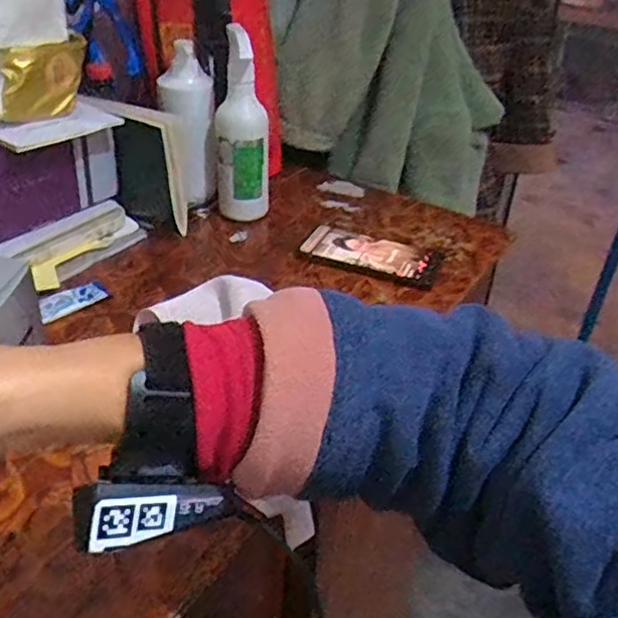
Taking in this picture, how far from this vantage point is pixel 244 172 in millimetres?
792

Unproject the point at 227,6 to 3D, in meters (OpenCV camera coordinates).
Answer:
(-0.098, -0.364, 0.768)

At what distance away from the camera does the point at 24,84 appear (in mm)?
625

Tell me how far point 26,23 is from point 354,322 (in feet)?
1.687

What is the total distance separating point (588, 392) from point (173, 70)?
64.1 cm

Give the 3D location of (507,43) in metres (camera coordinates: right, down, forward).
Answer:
(0.379, -0.505, 1.214)

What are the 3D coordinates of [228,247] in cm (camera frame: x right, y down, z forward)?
(-9.8, -7.5, 77.7)

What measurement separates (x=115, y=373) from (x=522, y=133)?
1036mm

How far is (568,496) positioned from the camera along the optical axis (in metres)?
0.266

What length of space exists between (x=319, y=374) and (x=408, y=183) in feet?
2.510

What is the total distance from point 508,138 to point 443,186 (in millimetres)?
262

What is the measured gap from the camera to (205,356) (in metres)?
0.285

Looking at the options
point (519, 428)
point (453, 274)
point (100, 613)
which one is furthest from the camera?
point (453, 274)

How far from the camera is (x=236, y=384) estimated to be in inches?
11.26

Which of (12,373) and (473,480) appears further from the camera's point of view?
(473,480)

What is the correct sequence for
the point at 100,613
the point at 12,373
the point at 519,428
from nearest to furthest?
the point at 12,373
the point at 519,428
the point at 100,613

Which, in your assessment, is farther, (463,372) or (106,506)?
(463,372)

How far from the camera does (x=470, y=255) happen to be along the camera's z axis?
31.33 inches

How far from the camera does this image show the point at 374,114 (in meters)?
0.942

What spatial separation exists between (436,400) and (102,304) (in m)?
0.441

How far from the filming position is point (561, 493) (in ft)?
0.875

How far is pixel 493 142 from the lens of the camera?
1.230m
